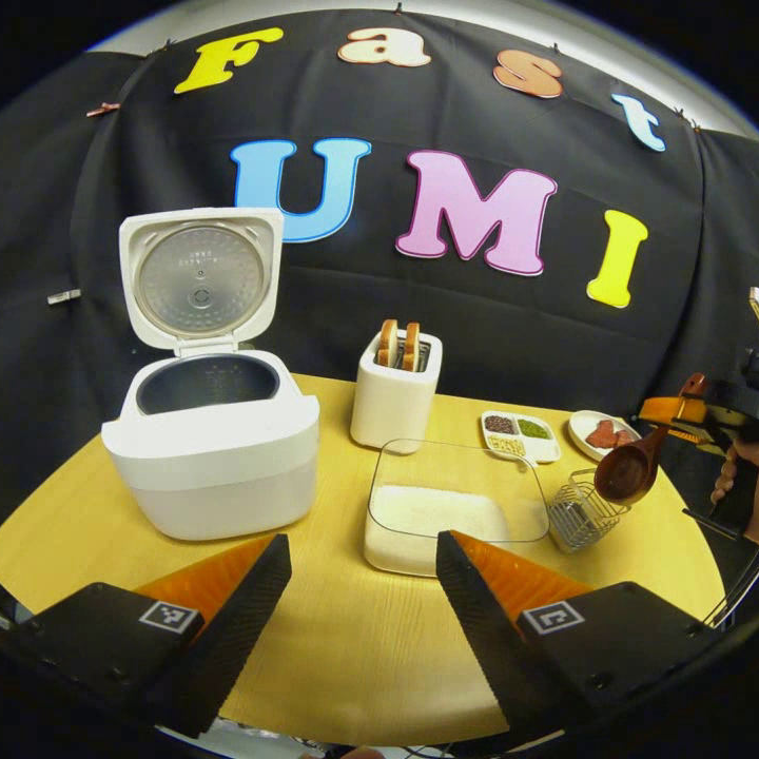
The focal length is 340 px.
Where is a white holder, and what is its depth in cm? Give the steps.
Pixel: (392, 399)
Opposite edges: (356, 381), (433, 396)
Span in the image = √((433 - 356)² + (396 - 381)²) = 78 px
Actual span ≈ 11.7 cm
Distance from the camera = focal length · actual span / span in the image = 340 · 11.7 / 78 = 51.0 cm
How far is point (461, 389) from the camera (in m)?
0.79
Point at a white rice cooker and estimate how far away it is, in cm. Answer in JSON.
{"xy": [214, 430], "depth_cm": 27.7}
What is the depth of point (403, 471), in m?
0.51
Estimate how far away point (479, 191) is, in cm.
58.6
